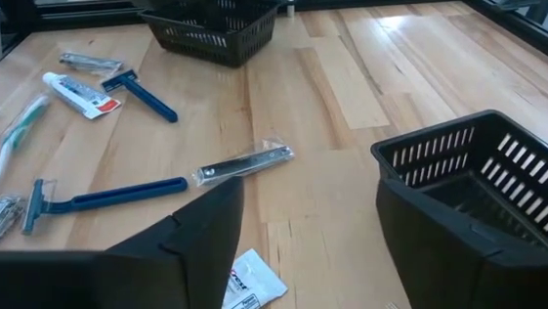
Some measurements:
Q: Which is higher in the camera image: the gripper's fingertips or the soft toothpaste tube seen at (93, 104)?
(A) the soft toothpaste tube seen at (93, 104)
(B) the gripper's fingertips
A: (A) the soft toothpaste tube seen at (93, 104)
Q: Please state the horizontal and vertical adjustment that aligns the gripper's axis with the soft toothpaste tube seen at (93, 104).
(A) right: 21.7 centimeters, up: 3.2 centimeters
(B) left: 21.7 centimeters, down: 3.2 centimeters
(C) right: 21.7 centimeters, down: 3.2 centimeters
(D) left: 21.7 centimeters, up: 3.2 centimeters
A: (B) left: 21.7 centimeters, down: 3.2 centimeters
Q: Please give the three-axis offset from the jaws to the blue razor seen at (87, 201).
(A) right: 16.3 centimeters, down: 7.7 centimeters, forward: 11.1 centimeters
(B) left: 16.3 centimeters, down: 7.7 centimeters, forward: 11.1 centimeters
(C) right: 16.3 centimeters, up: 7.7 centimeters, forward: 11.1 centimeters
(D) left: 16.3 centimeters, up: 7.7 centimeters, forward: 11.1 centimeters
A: (B) left: 16.3 centimeters, down: 7.7 centimeters, forward: 11.1 centimeters
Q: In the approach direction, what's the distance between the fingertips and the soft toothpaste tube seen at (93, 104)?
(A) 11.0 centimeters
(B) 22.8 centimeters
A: (B) 22.8 centimeters
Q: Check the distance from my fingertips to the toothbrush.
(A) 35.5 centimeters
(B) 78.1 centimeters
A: (A) 35.5 centimeters
